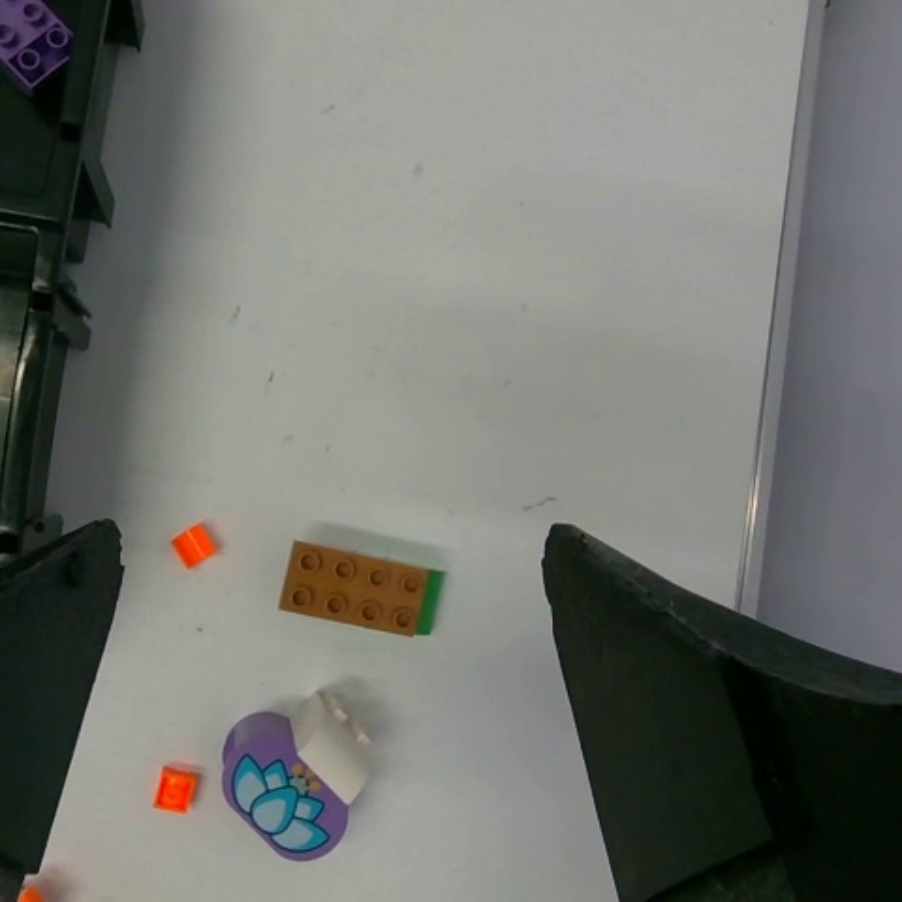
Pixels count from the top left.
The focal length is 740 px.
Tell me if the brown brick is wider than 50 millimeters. no
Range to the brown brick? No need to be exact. about 335 millimeters
